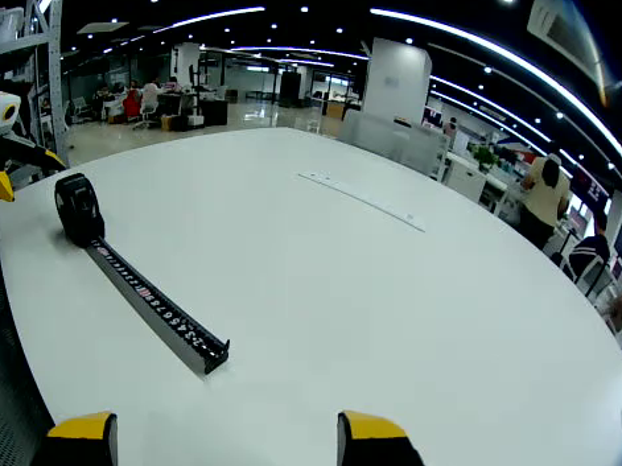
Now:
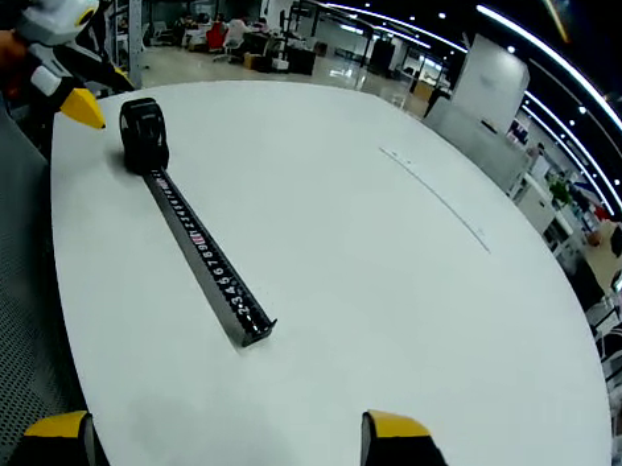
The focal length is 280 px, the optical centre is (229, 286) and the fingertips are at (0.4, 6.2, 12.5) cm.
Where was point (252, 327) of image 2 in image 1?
[210, 354]
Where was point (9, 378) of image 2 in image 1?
out of view
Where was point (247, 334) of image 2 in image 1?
[207, 362]
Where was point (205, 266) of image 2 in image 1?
[155, 312]
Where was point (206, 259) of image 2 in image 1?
[155, 307]
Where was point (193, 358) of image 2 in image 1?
[161, 394]
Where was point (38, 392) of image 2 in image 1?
[19, 457]
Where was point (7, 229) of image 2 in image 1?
out of view
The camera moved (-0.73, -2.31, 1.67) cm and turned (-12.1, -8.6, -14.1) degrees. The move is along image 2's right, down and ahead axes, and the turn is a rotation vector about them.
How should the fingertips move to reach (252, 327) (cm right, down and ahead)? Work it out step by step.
In image 1: (210, 354)
Lens distortion: small
With the camera's turn undone = (210, 354) rotated by (12.1, 8.6, 14.1) degrees = (243, 293)
Parallax in y = 293 - 327 = -34 px
Pixels from centre = 293 - 286 = 7 px
Depth = (focal length * move down - pixels from centre * move ahead) / parallax = (280 * (-2.31) - 7 * 1.67) / (-34) = (-646.8 - 11.69) / (-34) = -658.49 / (-34) = 19.4 cm
Right of the camera = (x - centre x) * depth / focal length = (252 - 229) * 19.4 / 280 = 1.6 cm
Down from the camera = (y - centre y) * depth / focal length = (327 - 286) * 19.4 / 280 = 2.8 cm
From the fingertips = (right, down, depth) - fingertips = (1.6, 2.8, 19.4) - (0.4, 6.2, 12.5) = (1.2, -3.4, 6.9) cm
Between the fingers? no
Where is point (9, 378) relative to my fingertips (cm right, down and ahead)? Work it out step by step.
In image 1: out of view, so can't triangulate
Estimated depth ≈ 13.5 cm
Right of the camera ≈ -14.5 cm
Down from the camera ≈ 6.1 cm
From the fingertips = (right, down, depth) - fingertips = (-14.5, 6.1, 13.5) - (0.4, 6.2, 12.5) = (-14.9, -0.1, 1.0) cm
Between the fingers? no
